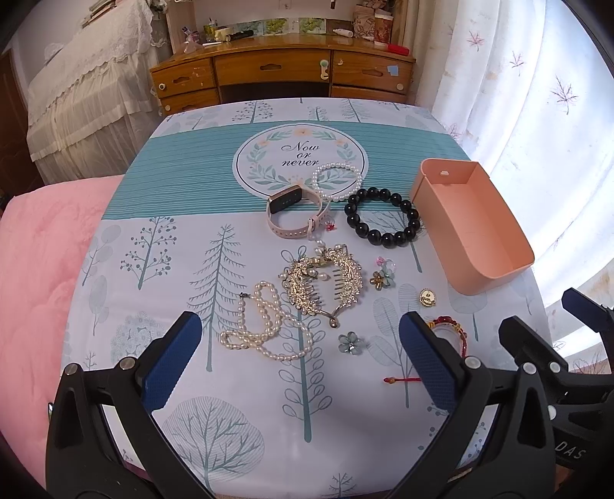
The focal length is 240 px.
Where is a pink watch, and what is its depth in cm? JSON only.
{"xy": [292, 194], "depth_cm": 27.1}
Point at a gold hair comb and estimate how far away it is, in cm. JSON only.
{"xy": [297, 279], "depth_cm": 22.7}
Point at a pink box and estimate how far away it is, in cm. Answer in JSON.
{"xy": [482, 248], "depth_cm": 24.6}
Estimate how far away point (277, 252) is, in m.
0.249
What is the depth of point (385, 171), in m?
0.323
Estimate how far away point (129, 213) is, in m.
0.290
